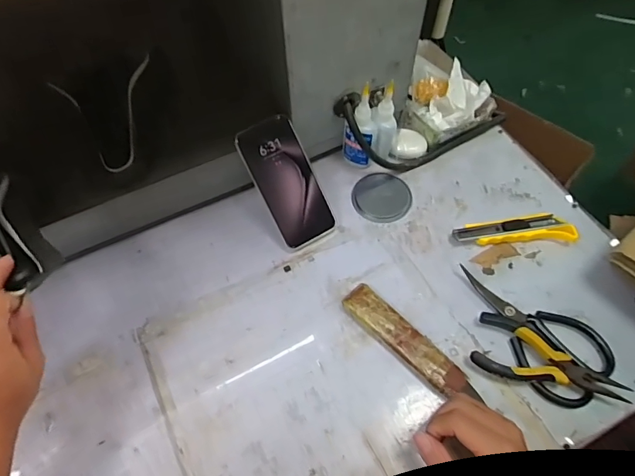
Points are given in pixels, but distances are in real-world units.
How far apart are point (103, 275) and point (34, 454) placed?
212mm

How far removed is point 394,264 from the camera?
57.8 centimetres

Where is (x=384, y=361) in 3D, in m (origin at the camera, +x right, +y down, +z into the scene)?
(0.077, 0.143, 0.511)

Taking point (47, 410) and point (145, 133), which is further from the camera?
point (145, 133)

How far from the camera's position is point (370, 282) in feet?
1.86

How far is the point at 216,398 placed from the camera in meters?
0.49

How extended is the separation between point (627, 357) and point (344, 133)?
1.430 ft

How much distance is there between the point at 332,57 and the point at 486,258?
1.045 feet

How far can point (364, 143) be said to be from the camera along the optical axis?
599 mm

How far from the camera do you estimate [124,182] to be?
0.53 meters

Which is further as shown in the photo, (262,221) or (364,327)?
(262,221)

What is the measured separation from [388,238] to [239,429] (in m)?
0.30

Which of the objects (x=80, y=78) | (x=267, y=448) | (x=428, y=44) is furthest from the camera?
(x=428, y=44)

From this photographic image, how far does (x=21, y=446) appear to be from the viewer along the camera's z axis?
1.540 ft

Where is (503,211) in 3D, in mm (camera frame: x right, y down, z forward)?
(259, -37, 621)

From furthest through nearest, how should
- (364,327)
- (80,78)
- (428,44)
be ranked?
1. (428,44)
2. (80,78)
3. (364,327)

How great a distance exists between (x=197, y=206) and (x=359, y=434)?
14.69 inches

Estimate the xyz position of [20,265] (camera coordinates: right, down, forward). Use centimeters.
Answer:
(-27.3, 2.5, 40.3)

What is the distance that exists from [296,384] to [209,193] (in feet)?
0.96

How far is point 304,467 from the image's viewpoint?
18.08 inches

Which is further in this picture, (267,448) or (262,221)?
(262,221)

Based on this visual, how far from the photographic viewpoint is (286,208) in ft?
1.87

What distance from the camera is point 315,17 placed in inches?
18.27
